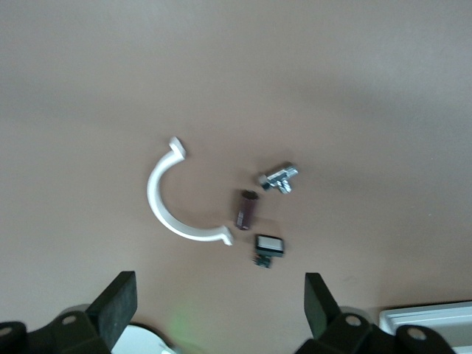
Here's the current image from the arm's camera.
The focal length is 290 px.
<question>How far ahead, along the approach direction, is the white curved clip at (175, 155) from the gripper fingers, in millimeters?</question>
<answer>266 millimeters.</answer>
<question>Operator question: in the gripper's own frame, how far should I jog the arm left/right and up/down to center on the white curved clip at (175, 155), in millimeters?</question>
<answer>Left: 82 millimeters, up: 76 millimeters.</answer>
